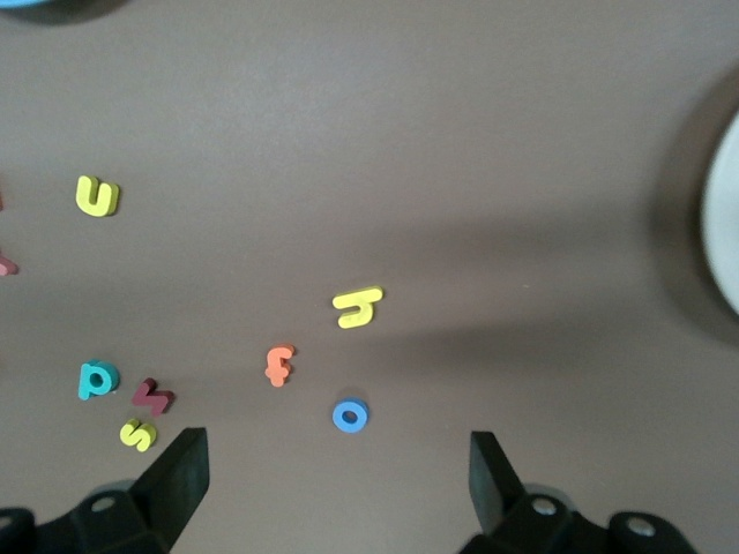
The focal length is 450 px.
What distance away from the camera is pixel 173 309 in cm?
32.1

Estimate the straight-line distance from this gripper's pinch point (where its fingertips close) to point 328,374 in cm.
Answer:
16.1

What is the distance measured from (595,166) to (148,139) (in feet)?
0.940

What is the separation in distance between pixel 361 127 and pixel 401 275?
0.098 metres

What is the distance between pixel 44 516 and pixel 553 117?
0.504 meters

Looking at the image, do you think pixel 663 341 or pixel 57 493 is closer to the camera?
pixel 663 341

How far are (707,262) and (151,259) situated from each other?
368 mm

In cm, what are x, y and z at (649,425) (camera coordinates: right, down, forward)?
(19.5, 10.3, 31.1)

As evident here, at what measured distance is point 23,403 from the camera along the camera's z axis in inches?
13.85

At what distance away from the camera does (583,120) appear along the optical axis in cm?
26.8

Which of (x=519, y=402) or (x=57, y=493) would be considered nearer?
(x=519, y=402)

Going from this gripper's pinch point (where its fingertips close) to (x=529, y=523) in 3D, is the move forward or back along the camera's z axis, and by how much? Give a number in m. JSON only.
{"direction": "back", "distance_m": 0.065}

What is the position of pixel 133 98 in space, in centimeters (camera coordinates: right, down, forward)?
(-15.5, -11.7, 28.7)

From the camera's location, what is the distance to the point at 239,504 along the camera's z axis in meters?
0.358

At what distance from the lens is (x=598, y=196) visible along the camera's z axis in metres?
0.277

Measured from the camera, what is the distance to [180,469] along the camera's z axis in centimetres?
12.8

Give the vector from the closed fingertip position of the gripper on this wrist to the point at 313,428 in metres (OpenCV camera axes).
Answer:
(-0.034, 0.053, 0.172)

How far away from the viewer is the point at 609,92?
10.33 inches

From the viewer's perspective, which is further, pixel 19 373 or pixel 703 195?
pixel 19 373

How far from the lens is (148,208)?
0.304m

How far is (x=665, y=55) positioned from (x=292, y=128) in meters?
0.224

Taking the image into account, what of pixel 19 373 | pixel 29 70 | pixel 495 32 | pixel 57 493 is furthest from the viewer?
pixel 57 493

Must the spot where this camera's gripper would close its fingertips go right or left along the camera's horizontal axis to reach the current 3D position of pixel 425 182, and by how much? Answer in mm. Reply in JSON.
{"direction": "right", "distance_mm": 45}

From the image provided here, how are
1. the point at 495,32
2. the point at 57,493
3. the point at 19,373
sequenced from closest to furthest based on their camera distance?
the point at 495,32, the point at 19,373, the point at 57,493

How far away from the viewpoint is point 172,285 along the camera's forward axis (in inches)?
12.47

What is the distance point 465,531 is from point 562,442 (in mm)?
105

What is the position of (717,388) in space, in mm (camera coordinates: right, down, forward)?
(234, 74, 300)
